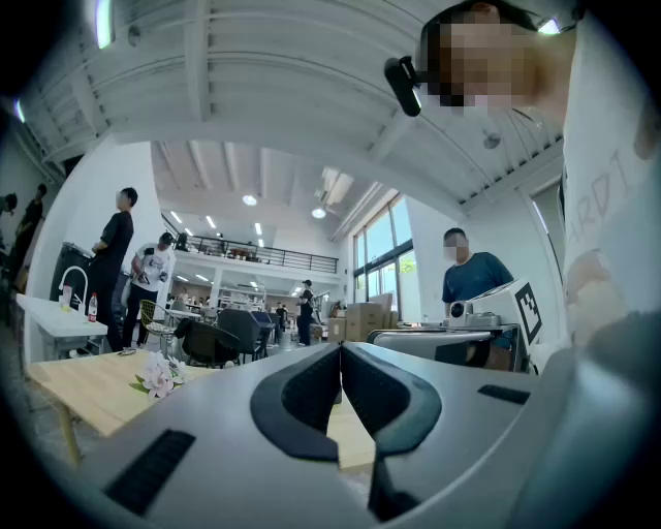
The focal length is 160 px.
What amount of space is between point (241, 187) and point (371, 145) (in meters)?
6.13

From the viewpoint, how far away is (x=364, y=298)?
5.47m

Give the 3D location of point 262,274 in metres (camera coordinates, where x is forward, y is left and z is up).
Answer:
(5.443, 2.617, -0.373)

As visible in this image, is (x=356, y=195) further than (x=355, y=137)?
Yes

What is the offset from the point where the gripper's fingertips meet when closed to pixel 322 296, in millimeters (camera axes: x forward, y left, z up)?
(6838, 511, -1389)

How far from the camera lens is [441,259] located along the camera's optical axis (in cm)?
256.2

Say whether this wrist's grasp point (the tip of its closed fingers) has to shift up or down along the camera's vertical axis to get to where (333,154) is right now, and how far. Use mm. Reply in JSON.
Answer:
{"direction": "up", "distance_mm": 1156}

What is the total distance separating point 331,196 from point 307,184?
97.7 centimetres

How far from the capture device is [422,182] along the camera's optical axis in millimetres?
1797

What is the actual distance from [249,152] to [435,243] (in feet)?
19.44

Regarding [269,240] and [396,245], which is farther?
[269,240]

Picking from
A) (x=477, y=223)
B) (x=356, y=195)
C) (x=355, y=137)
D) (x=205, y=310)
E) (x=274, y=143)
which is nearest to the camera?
(x=274, y=143)

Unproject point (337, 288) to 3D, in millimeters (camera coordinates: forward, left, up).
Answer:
(6721, -145, -1073)

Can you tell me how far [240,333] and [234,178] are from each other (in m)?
6.13

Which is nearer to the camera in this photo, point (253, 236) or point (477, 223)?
point (477, 223)

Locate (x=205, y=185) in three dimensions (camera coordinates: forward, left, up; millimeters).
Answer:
(4935, 5304, 3250)

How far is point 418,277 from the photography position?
3022 mm

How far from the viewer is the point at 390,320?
2.56 m

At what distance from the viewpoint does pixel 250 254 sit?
5.61 m

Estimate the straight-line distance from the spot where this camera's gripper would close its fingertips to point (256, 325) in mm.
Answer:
1594

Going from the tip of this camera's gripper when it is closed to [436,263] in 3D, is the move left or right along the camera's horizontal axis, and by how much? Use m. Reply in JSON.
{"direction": "right", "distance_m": 1.940}

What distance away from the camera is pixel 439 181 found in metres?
1.79

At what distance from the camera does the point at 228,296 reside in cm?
501.4

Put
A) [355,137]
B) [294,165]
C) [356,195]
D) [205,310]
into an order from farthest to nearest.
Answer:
[356,195]
[294,165]
[205,310]
[355,137]

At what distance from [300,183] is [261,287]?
13.652 feet

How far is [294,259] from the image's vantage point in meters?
6.18

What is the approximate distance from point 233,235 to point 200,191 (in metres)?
2.49
